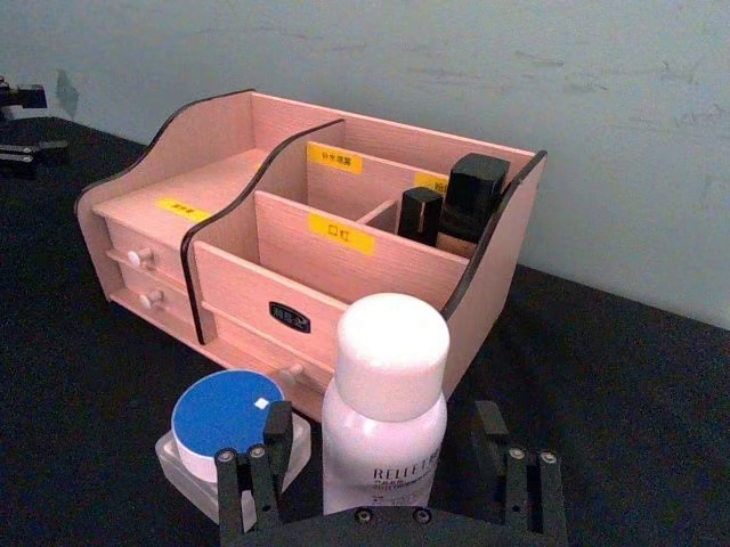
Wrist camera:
Taking depth into account, what's the distance between the spot at pixel (565,109) and the spot at pixel (697,87) (metres)? Roughly is fine. Digits only.

0.09

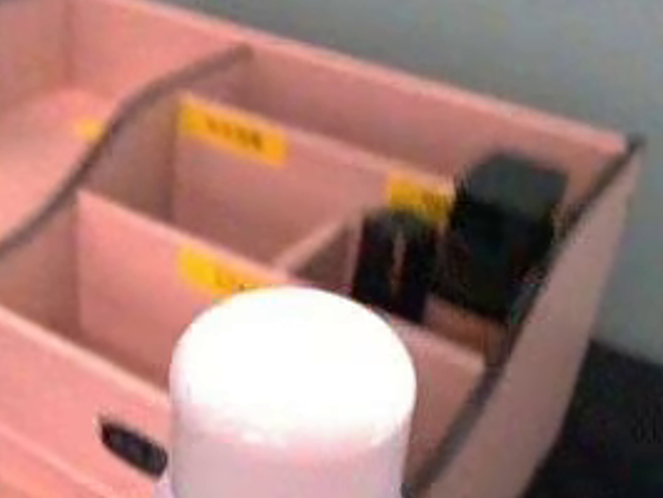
Taking depth into account, what's the distance between the spot at pixel (81,454) and the spot at pixel (255,314) (metres)? Roughly is fine. Digits only.

0.20

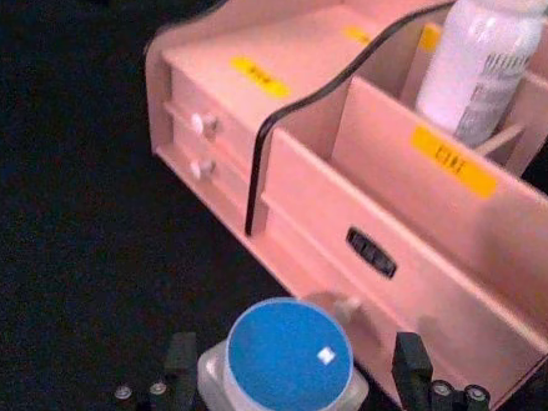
Taking depth into account, what's the distance between the spot at pixel (271,384) and the spot at pixel (366,144) (metres)? Roughly is fine. Digits only.

0.15

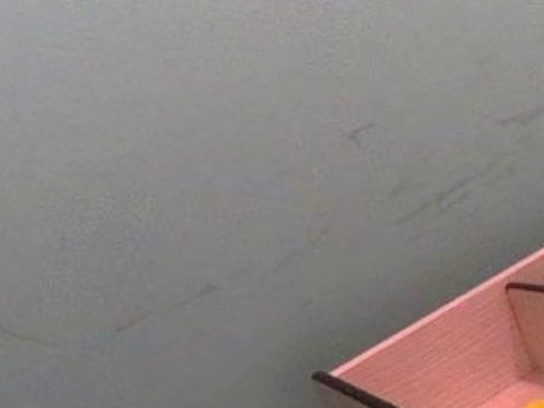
Taking depth into account, what's the distance between the spot at pixel (394,83) and the spot at pixel (54,149) (metres)? Roughly is fine. Digits only.

0.19

